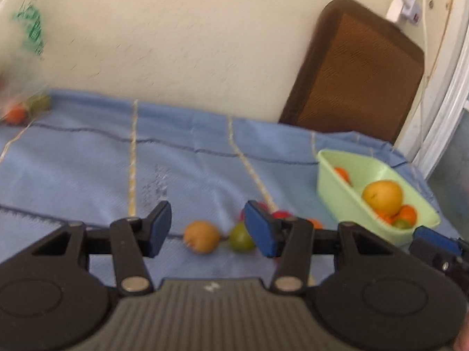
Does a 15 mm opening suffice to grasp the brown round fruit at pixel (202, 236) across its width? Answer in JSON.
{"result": false}
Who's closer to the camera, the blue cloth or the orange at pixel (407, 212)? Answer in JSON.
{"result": "blue cloth"}
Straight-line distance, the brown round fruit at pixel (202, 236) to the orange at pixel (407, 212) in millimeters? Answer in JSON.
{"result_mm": 296}
